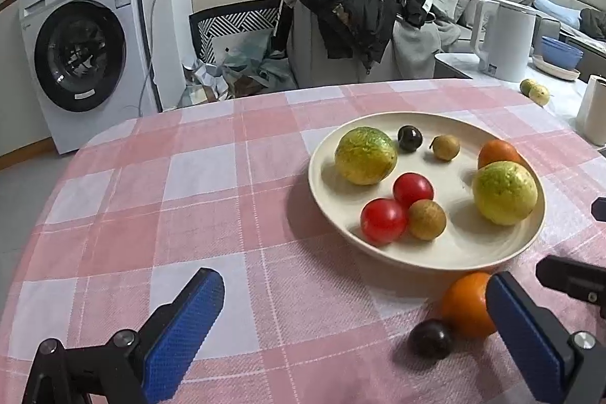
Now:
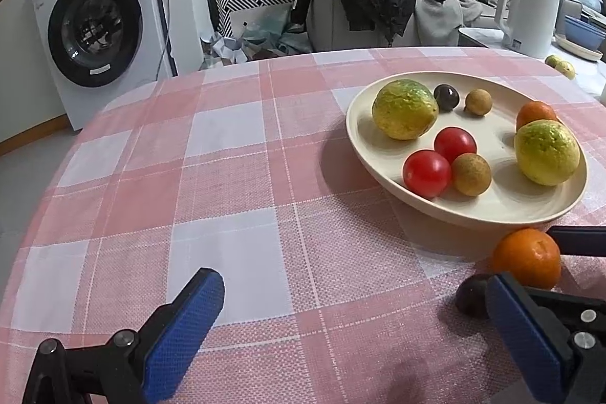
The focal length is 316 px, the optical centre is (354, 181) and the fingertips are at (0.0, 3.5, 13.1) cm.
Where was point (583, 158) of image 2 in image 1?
[542, 197]
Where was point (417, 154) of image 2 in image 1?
[373, 203]
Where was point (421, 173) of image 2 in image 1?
[376, 222]
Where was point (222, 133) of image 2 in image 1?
[198, 177]
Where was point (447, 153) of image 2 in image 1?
[404, 199]
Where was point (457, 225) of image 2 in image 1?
[410, 270]
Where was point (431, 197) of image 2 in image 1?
[386, 244]
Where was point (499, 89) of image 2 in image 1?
[464, 127]
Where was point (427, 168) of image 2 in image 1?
[382, 217]
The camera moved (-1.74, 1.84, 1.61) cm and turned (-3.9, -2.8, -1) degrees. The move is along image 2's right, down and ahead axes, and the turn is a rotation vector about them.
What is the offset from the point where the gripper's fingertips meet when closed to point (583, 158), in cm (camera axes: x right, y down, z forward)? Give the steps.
In image 1: (542, 197)
Lens distortion: too large to triangulate
Estimated depth ≈ 21.0 cm
Right of the camera ≈ 18.9 cm
Down from the camera ≈ -1.8 cm
From the fingertips = (right, down, depth) − fingertips = (18.9, -1.8, 21.0) − (0.0, 3.5, 13.1) = (18.9, -5.3, 7.9) cm
If I closed now, would that point be between the fingertips? no
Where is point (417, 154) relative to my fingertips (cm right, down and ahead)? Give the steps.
In image 1: (373, 203)
Lens distortion: small
Without the rotation = (373, 203) rotated by (3.9, 2.8, 1) degrees = (388, 182)
Shift in x = 388 − 417 = -29 px
Pixels from centre = 388 − 354 = 34 px
Depth = (focal length × move right − pixels from centre × move ahead) / shift = (316 × (-1.74) − 34 × 1.61) / (-29) = (-549.84 − 54.74) / (-29) = -604.58 / (-29) = 20.8 cm
Right of the camera = (x − centre x) × depth / focal length = (417 − 354) × 20.8 / 316 = 4.1 cm
Down from the camera = (y − centre y) × depth / focal length = (154 − 181) × 20.8 / 316 = -1.8 cm
From the fingertips = (right, down, depth) − fingertips = (4.1, -1.8, 20.8) − (0.0, 3.5, 13.1) = (4.1, -5.3, 7.7) cm
If I closed now, would that point be between the fingertips? no
